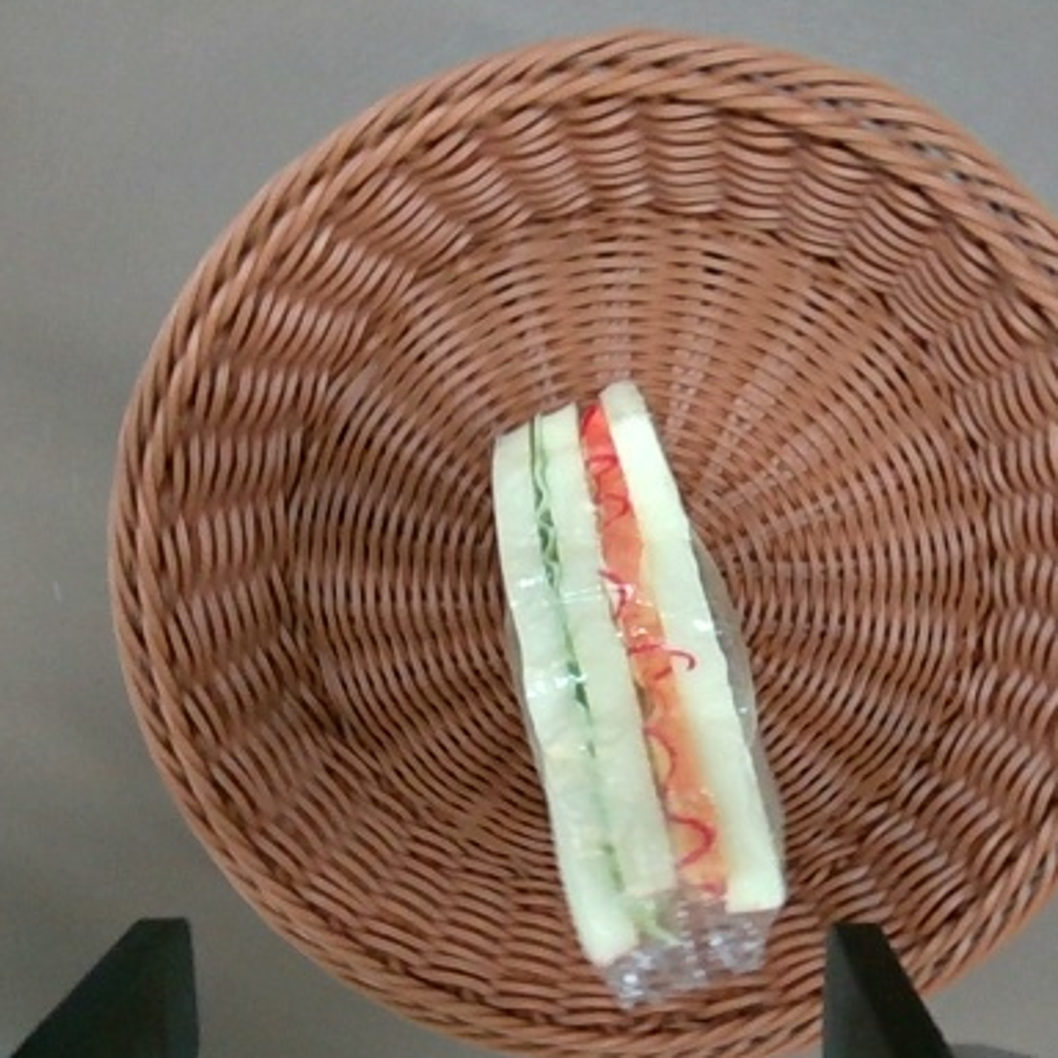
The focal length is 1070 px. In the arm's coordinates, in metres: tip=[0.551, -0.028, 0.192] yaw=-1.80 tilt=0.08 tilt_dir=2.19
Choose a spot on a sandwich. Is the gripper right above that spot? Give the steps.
Sandwich: pixel (632, 695)
Where the gripper would land: (562, 730)
Offset right in the picture ≈ 0.017 m
Offset up in the picture ≈ 0.007 m
Picture right, in the arm's axes = (cos(yaw), sin(yaw)) = (cos(-1.80), sin(-1.80)) = (-0.227, -0.974)
Picture up, in the arm's axes = (-sin(yaw), cos(yaw)) = (0.974, -0.227)
Move = offset right × picture right + offset up × picture up = 0.017 × (-0.227, -0.974) + 0.007 × (0.974, -0.227) = (0.003, -0.018) m
Target = tip + move = (0.551, -0.028) + (0.003, -0.018) = (0.554, -0.046) m
Length of the move = √(0.003² + (-0.018)²) = 0.018 m
Lined up (within 0.02 m)? 0.018 < 0.02, so yes
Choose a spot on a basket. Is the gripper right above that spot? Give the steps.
Basket: pixel (263, 472)
Where the gripper would land: (562, 730)
Offset right in the picture ≈ -0.094 m
Offset up in the picture ≈ 0.053 m
Picture right, in the arm's axes = (cos(yaw), sin(yaw)) = (cos(-1.80), sin(-1.80)) = (-0.227, -0.974)
Picture up, in the arm's axes = (-sin(yaw), cos(yaw)) = (0.974, -0.227)
Move = offset right × picture right + offset up × picture up = -0.094 × (-0.227, -0.974) + 0.053 × (0.974, -0.227) = (0.073, 0.080) m
Target = tip + move = (0.551, -0.028) + (0.073, 0.080) = (0.624, 0.052) m
Length of the move = √(0.073² + 0.080²) = 0.108 m
Lined up (within 0.02 m)? 0.108 ≥ 0.02, so no
